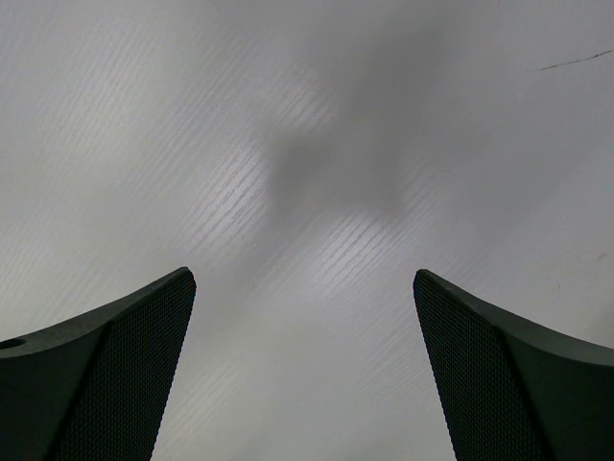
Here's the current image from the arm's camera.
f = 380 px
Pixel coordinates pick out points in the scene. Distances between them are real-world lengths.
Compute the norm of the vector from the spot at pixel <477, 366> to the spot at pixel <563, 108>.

roughly 16.2cm

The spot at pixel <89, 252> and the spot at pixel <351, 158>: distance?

roughly 17.4cm

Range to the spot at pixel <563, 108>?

roughly 19.0cm

